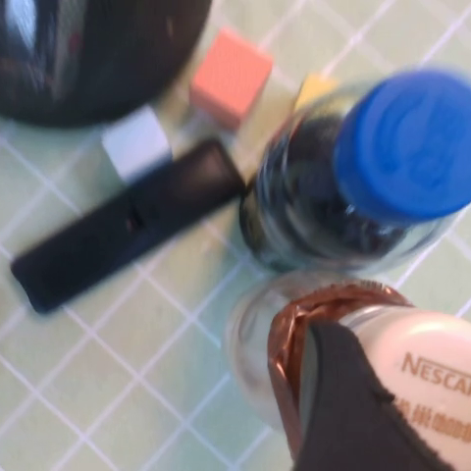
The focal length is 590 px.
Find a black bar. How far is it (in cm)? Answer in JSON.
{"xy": [130, 221], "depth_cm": 34.8}
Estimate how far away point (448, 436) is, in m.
0.11
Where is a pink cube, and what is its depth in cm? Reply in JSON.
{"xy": [229, 78], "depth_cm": 33.0}
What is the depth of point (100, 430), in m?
0.36
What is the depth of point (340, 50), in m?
0.36
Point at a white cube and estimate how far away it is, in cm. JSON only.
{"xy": [136, 142], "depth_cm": 33.0}
